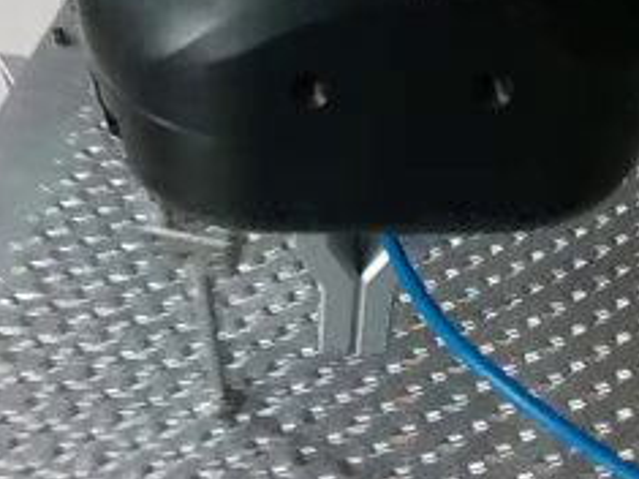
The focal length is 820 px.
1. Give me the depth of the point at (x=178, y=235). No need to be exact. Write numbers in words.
Twenty-six centimetres
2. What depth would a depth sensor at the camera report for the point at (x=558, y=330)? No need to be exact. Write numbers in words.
Thirty-eight centimetres
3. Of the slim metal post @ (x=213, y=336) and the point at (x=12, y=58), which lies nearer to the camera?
The slim metal post @ (x=213, y=336)
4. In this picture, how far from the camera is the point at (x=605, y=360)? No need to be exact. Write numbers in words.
Thirty-eight centimetres
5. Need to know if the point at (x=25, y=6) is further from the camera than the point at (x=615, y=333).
Yes
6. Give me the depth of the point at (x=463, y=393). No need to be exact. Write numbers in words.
Thirty-six centimetres
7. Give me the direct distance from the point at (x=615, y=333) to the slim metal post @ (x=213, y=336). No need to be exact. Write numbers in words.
Nineteen centimetres
